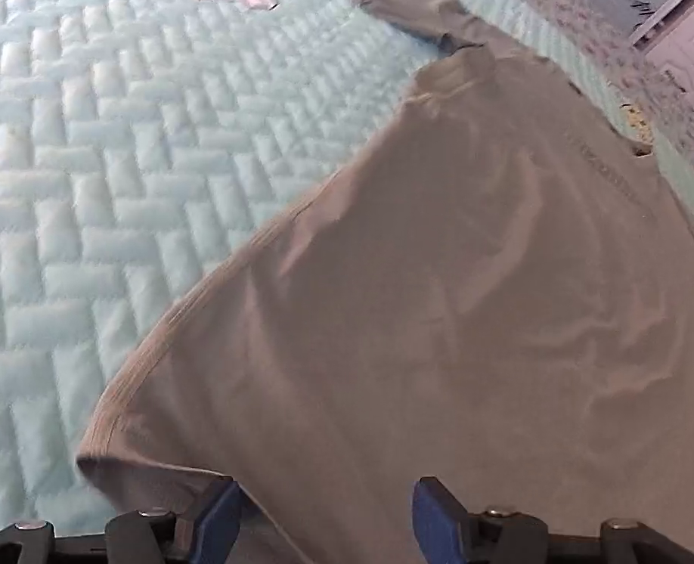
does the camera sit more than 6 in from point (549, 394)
yes
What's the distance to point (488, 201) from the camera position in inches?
13.4
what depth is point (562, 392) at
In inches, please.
11.0
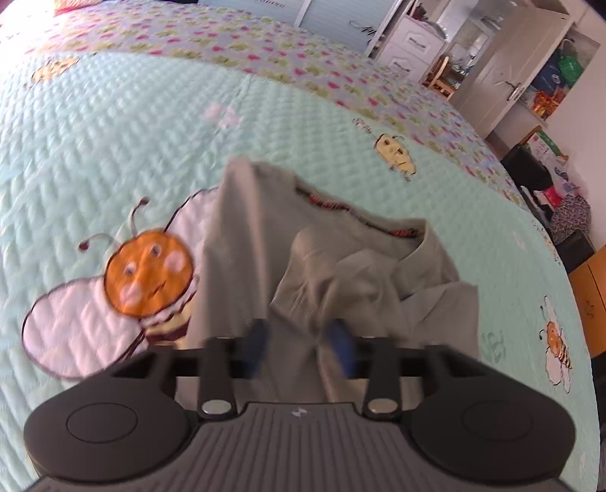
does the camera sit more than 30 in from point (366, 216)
no
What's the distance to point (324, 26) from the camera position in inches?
56.3
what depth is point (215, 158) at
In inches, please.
9.7
